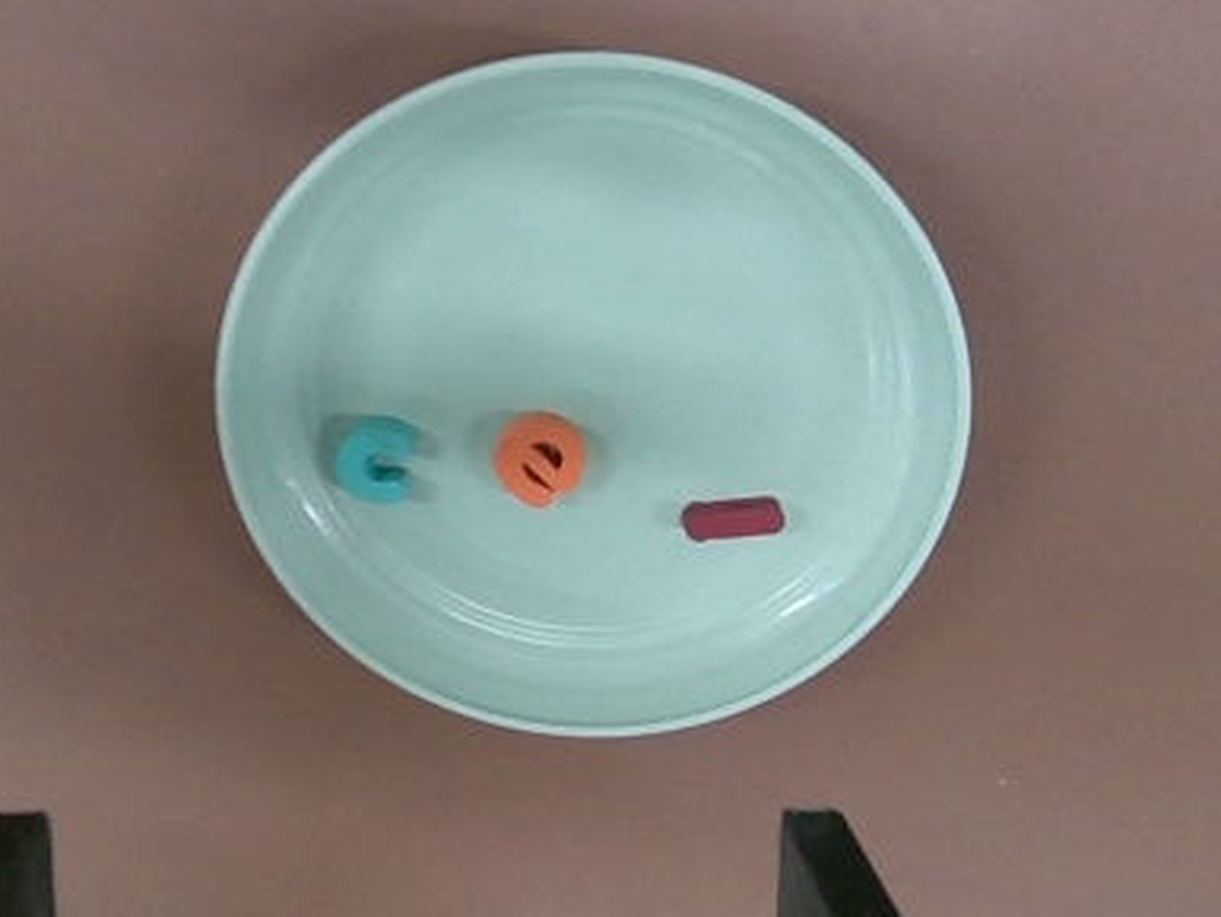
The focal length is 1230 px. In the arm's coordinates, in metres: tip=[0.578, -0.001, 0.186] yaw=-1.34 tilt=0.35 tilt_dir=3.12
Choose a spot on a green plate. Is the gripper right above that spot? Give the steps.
Green plate: pixel (620, 245)
Going straight down, the gripper lands at: (519, 313)
Error right in the image ≈ 0.026 m
Error up in the image ≈ 0.019 m
Image right, in the arm's axes = (cos(yaw), sin(yaw)) = (cos(-1.34), sin(-1.34)) = (0.229, -0.973)
Image up, in the arm's axes = (-sin(yaw), cos(yaw)) = (0.973, 0.229)
Move = error right × image right + error up × image up = 0.026 × (0.229, -0.973) + 0.019 × (0.973, 0.229) = (0.024, -0.021) m
New position = tip + move = (0.578, -0.001) + (0.024, -0.021) = (0.602, -0.022) m
Length of the move = √(0.024² + (-0.021)²) = 0.032 m
Lined up (within 0.02 m)? 0.032 ≥ 0.02, so no
